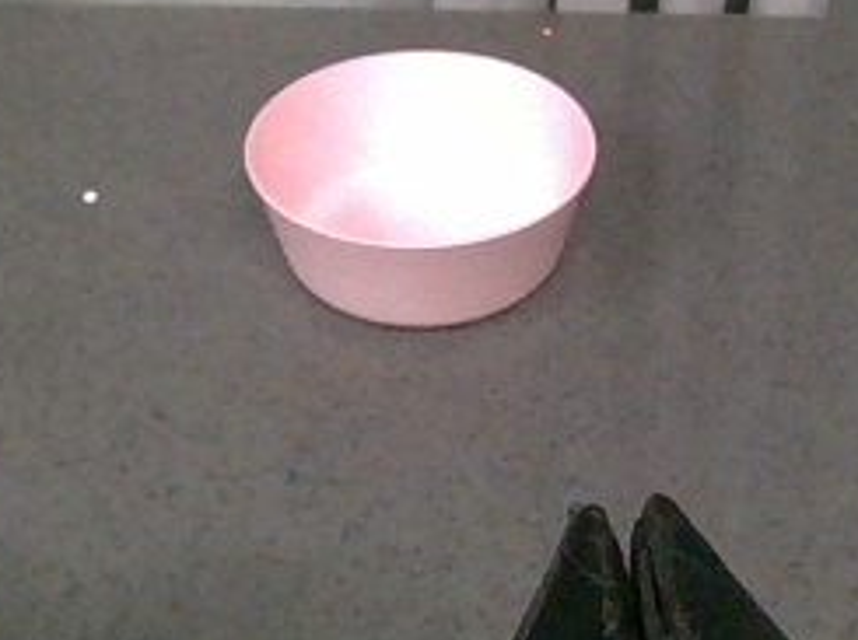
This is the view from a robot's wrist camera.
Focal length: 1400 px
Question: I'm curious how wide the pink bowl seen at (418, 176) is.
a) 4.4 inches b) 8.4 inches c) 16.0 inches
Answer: a)

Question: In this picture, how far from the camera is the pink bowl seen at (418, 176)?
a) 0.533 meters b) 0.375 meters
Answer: a)

